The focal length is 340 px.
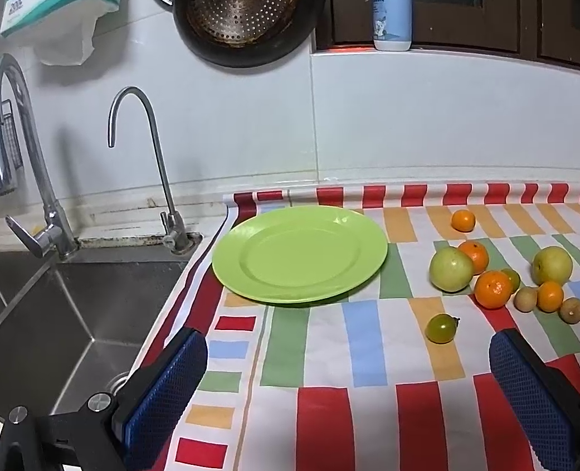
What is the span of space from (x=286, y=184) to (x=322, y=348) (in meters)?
0.32

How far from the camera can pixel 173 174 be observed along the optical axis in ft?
1.90

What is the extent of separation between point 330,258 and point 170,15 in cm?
44.9

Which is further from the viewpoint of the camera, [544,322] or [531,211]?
[531,211]

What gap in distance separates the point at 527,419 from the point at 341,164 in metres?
0.50

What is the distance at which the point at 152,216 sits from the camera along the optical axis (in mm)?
602

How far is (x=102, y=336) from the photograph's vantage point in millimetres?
631

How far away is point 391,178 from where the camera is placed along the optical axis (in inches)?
20.98

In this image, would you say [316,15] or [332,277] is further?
[316,15]

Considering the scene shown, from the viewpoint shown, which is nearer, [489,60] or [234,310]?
[234,310]

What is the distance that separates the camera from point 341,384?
0.26m

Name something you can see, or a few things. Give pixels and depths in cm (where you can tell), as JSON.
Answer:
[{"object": "steel sink", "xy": [35, 323]}, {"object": "green plate", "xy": [263, 283], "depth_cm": 38.9}]

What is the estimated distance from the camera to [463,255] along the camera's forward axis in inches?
12.90

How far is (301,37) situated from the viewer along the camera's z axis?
43.2cm

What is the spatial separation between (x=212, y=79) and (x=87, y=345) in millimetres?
580

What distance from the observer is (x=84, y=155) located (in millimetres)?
578

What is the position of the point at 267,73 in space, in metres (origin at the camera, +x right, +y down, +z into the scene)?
(-0.041, -0.242, 0.476)

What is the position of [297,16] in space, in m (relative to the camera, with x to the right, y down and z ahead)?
(-0.001, -0.297, 0.399)
